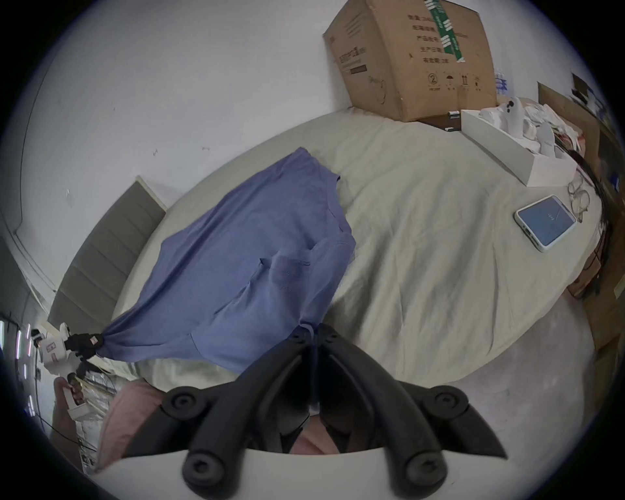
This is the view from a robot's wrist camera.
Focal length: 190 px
i need the depth for the spot at x=233, y=311 -> 221 mm
depth of the spot at x=212, y=374 -> 184 mm
Range to the spot at x=295, y=352? -> 76 mm
If I drew a straight line from the spot at x=381, y=138 to the spot at x=212, y=374, how long would it be? -> 610 mm
From the camera, how far is the spot at x=210, y=246? -> 361 mm
Camera-to-spot at x=381, y=138 range? -> 418 mm
